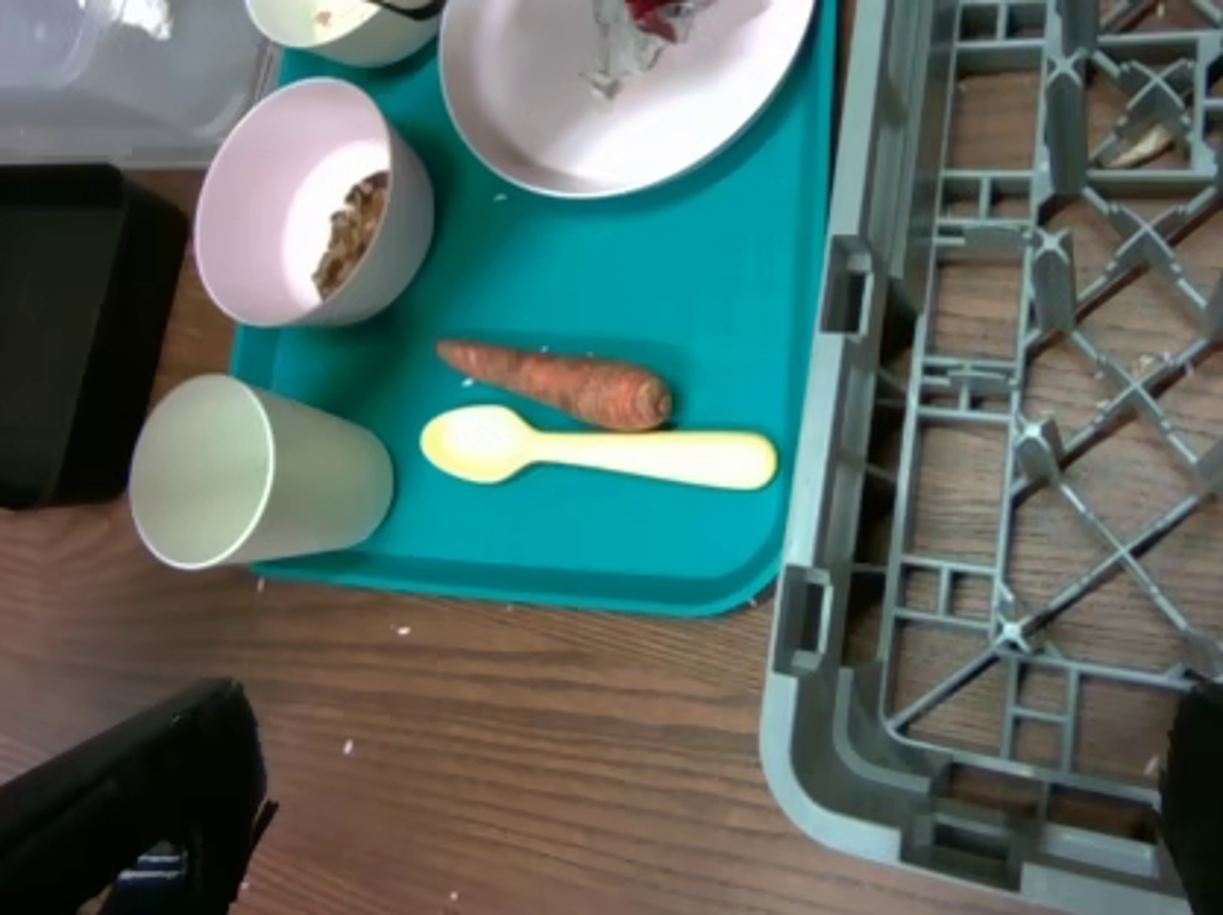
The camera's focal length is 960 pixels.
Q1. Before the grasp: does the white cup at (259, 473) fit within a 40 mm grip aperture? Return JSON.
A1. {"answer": false}

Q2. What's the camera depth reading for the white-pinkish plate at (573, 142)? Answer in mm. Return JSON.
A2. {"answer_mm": 435}

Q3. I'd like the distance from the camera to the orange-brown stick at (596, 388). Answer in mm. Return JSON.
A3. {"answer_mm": 382}

